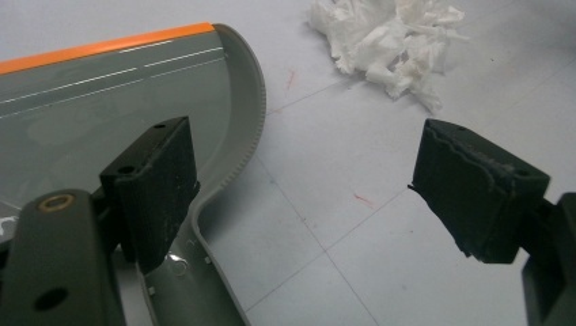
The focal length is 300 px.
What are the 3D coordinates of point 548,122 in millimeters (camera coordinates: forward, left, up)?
(252, -224, 35)

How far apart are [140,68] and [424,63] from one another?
8.00 inches

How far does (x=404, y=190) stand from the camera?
19.0 cm

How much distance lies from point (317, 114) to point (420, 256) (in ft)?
0.36

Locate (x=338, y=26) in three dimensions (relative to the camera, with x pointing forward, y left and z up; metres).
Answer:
(0.227, -0.039, 0.106)

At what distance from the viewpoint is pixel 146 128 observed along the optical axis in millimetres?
176

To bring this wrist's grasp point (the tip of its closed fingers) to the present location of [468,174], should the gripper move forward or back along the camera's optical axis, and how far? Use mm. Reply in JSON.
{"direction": "back", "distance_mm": 29}

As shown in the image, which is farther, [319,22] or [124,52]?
[319,22]

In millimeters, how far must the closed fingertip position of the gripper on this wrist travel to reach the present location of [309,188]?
74

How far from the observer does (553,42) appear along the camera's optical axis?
323 millimetres

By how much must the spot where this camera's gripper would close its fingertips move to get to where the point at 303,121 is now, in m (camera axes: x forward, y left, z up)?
(0.094, -0.006, 0.024)

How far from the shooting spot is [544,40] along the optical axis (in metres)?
0.32

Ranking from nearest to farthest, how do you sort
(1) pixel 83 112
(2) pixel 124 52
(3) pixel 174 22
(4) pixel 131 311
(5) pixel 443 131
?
(5) pixel 443 131
(4) pixel 131 311
(1) pixel 83 112
(2) pixel 124 52
(3) pixel 174 22

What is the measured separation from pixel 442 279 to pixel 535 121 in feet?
0.59

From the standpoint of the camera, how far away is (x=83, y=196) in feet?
0.23

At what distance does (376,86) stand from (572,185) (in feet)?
0.54

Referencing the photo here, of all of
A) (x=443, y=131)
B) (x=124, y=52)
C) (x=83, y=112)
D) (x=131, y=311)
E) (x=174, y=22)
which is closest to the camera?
(x=443, y=131)

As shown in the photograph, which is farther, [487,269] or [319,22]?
[319,22]

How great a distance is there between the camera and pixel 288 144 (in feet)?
0.62

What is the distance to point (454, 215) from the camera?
0.277 feet

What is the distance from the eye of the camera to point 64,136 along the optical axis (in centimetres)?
16.4

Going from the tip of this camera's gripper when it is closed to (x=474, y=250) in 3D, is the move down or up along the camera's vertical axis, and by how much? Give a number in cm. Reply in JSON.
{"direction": "down", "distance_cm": 2.8}

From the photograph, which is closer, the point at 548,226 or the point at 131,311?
the point at 548,226

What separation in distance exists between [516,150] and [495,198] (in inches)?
7.96

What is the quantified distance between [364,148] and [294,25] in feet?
0.42

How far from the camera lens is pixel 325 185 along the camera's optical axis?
0.594 ft

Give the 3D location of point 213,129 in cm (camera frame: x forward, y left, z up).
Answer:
(18.5, 4.6, 2.1)
